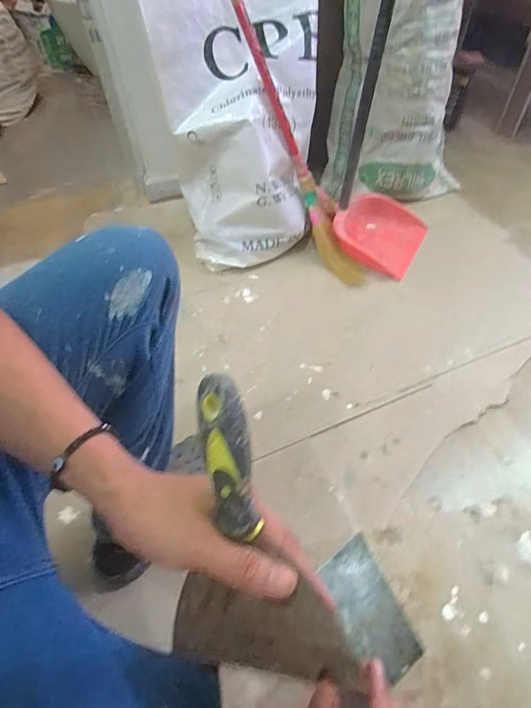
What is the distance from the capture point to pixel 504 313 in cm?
98.7

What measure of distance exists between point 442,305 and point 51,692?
3.231ft

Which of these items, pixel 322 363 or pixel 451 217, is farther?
pixel 451 217

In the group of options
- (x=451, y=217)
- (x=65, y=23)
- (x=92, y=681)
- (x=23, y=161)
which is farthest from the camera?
(x=65, y=23)

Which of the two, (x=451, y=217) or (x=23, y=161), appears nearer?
(x=451, y=217)

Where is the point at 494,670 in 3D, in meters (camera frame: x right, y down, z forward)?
(0.185, 0.251, 0.345)

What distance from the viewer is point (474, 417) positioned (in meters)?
0.828

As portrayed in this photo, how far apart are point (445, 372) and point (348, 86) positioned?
0.858m

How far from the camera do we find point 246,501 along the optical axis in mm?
278

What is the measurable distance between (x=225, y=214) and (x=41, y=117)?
4.212 feet

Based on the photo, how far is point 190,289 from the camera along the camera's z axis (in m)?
1.063

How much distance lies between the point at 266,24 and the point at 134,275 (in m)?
0.860

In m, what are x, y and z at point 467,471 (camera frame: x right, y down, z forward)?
(0.376, 0.214, 0.763)

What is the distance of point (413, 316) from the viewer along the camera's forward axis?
990 mm

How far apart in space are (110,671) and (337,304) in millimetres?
829

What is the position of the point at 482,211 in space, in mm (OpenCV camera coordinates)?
(707, -468, 1251)

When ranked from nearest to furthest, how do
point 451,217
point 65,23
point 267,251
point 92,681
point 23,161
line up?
point 92,681 < point 267,251 < point 451,217 < point 23,161 < point 65,23

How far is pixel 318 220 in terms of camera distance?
1.114m

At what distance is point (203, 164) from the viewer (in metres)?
1.034

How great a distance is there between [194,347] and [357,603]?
67.1cm

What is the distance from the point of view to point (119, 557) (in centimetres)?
65.8

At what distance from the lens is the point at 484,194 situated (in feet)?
4.236
